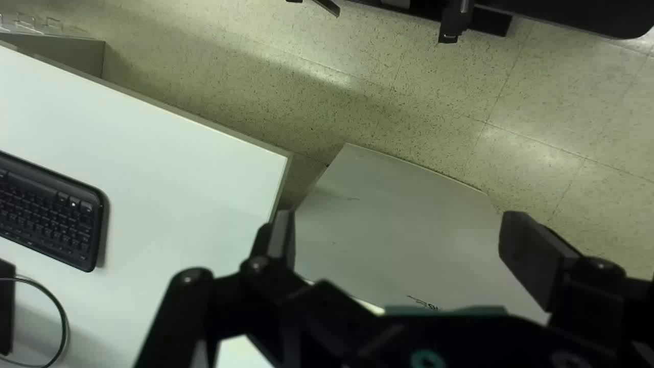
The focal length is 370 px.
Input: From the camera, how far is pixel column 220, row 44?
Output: 47.4 inches
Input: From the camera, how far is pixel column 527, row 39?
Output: 39.7 inches
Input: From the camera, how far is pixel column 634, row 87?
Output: 39.6 inches
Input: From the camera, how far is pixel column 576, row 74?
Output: 39.9 inches
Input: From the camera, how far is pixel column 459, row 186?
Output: 43.6 inches
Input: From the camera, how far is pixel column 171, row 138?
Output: 22.8 inches
